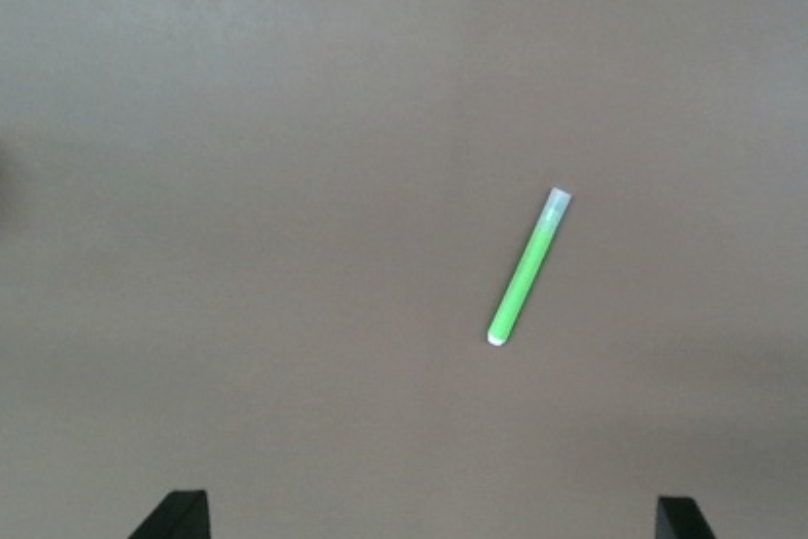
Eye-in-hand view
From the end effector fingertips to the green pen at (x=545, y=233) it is 43 centimetres.
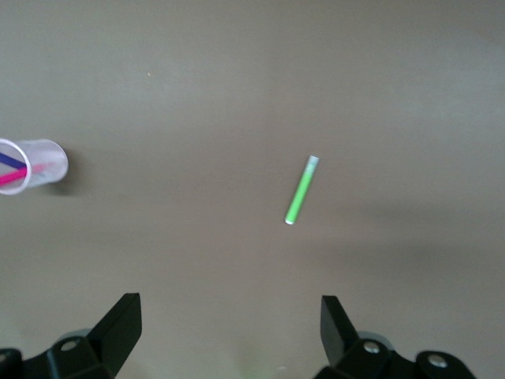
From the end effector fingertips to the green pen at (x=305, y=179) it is 41 centimetres.
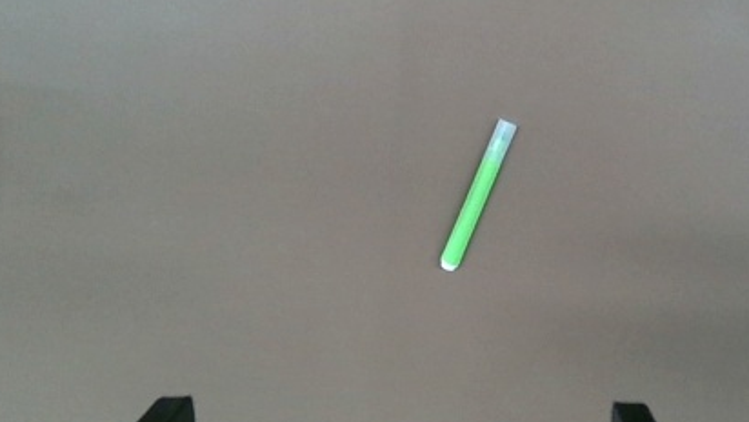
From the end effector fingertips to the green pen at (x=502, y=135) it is 42 centimetres.
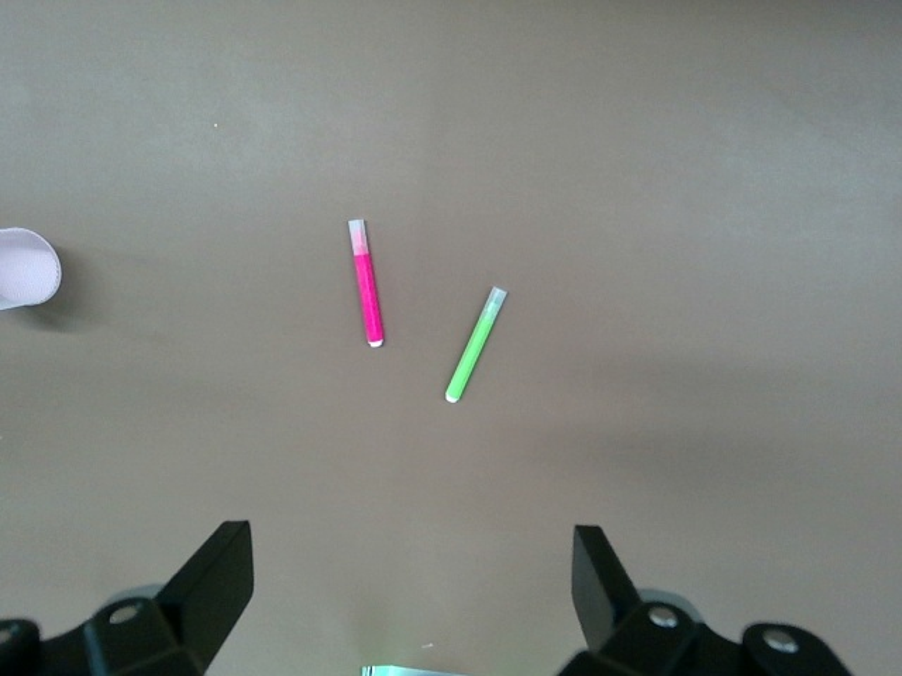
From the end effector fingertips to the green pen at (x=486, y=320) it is 41 centimetres.
